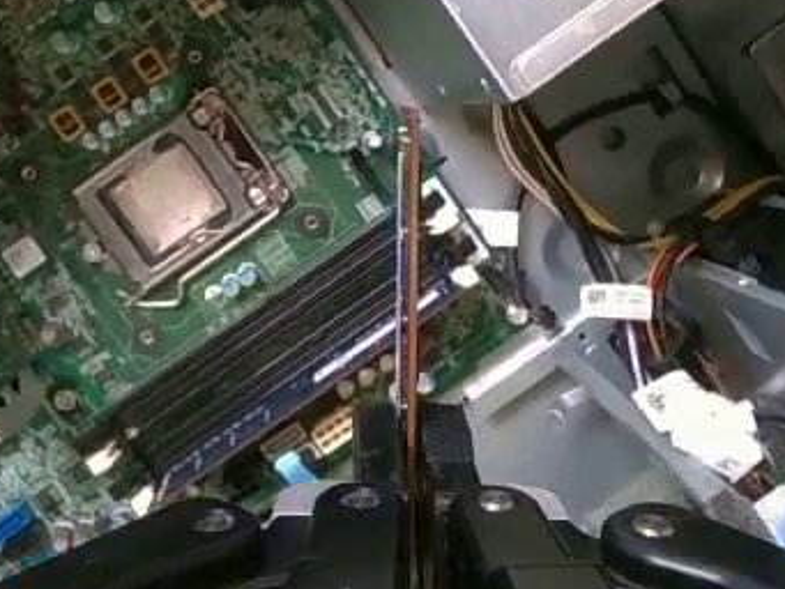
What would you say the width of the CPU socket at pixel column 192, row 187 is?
6.7 centimeters.
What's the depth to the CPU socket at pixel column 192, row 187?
33.5 centimeters.
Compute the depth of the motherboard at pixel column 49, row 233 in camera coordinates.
33.9 centimeters.
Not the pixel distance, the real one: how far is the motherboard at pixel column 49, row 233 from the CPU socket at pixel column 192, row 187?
5.7 centimeters.
